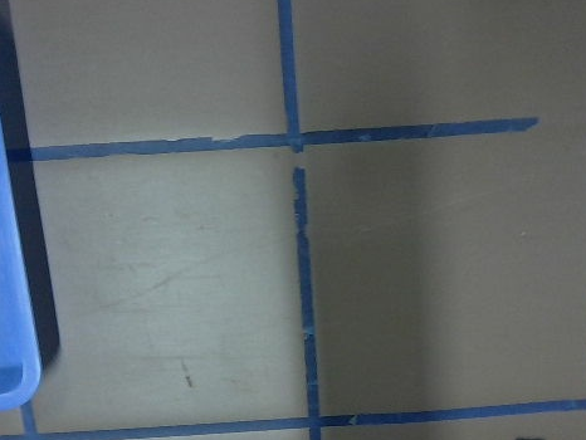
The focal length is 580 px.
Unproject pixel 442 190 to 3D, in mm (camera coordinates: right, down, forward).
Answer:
(116, -23, 457)

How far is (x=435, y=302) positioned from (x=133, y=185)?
257 millimetres

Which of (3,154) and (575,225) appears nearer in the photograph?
(3,154)

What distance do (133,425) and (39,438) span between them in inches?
3.20

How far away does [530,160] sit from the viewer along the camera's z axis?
455 millimetres

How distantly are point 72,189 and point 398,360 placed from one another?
0.968 feet

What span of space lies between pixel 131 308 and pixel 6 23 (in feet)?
0.760

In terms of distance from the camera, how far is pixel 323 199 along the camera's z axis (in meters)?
0.456

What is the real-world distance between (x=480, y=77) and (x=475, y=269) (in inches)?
5.86

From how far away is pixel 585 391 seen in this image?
491 millimetres

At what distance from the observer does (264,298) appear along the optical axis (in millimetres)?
469

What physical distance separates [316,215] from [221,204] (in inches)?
2.92

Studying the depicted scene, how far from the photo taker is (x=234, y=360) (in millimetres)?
478

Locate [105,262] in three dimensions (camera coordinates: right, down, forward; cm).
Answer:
(-14.9, 3.4, 46.0)

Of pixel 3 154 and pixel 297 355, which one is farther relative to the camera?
pixel 297 355

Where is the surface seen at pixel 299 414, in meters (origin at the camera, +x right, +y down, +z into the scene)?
(0.006, 0.165, 0.488)

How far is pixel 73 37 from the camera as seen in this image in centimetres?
42.9

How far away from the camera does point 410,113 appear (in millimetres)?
446

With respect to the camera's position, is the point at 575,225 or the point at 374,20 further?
the point at 575,225

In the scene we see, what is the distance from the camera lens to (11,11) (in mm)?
425

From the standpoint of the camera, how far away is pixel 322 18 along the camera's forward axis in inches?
17.01
